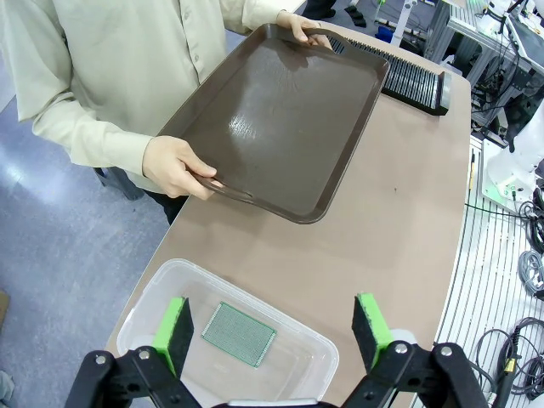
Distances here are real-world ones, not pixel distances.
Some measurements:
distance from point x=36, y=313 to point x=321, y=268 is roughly 165.9 centimetres
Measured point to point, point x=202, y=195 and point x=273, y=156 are 13.0 centimetres apart.
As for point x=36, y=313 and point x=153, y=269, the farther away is point x=36, y=313.
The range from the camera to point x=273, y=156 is 48.0 centimetres.
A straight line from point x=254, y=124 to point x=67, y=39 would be 35.8 centimetres long.
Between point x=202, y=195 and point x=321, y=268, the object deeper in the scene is point x=321, y=268.
